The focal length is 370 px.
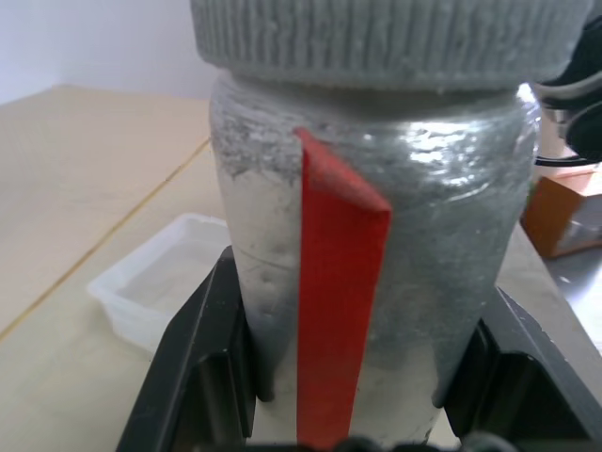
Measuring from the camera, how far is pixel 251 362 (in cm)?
6.9

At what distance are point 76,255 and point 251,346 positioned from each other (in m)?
0.28

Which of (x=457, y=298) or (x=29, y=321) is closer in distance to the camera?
(x=457, y=298)

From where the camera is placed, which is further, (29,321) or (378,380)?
(29,321)

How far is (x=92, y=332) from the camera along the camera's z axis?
0.23m

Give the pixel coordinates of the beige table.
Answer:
(86, 180)

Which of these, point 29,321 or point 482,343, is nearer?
point 482,343

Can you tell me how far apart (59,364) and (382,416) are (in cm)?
21.8

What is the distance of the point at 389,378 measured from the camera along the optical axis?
0.06 metres

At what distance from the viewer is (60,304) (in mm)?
249

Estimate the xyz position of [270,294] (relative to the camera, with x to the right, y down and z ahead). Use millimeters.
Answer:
(-5, 10, 58)

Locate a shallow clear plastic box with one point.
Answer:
(161, 293)

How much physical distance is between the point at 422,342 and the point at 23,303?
28.4 centimetres

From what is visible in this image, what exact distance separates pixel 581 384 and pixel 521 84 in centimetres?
4.8

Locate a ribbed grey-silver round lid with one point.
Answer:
[386,42]

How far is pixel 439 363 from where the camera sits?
0.203ft

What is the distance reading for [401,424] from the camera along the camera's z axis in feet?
0.23

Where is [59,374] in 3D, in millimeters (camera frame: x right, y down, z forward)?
(-137, 84, 208)

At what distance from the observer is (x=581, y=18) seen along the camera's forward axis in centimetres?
4.9

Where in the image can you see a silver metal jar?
(376, 273)

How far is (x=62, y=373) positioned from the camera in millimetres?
208
